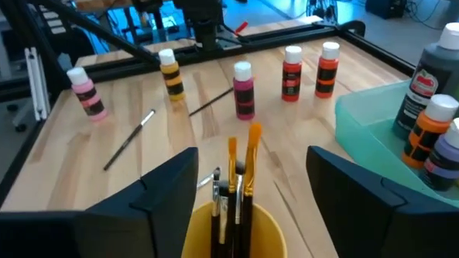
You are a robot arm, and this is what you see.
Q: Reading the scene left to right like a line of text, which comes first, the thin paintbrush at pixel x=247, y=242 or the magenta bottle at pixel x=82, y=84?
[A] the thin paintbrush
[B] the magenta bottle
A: B
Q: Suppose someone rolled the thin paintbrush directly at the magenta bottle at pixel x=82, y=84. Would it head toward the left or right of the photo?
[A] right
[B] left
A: B
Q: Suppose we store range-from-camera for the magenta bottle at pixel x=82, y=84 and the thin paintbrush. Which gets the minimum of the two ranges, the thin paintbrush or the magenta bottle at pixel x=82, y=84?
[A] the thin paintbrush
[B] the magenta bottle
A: A
